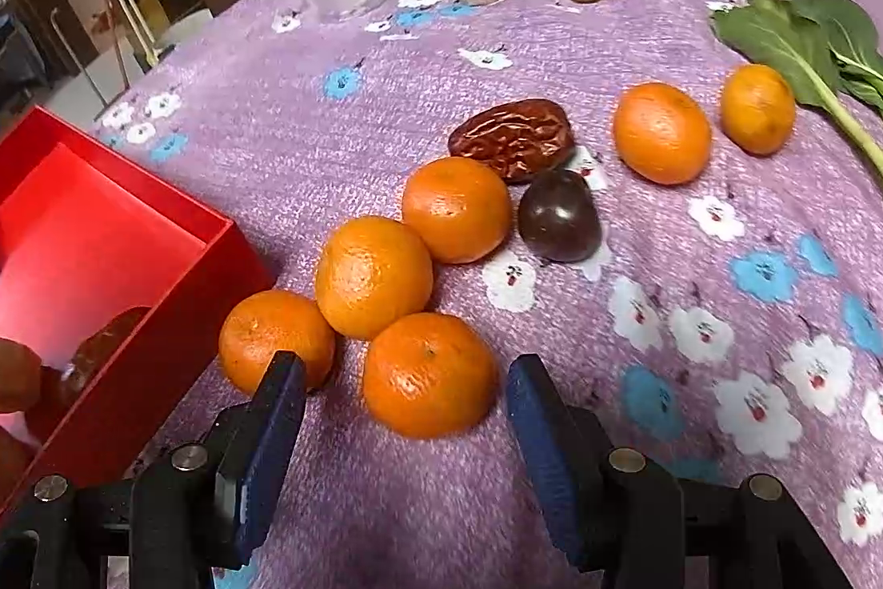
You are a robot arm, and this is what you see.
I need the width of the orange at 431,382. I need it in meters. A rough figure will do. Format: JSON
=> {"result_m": 0.03}
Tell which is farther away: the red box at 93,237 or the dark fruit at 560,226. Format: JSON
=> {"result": "red box"}
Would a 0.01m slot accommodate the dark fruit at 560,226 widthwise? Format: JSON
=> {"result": false}
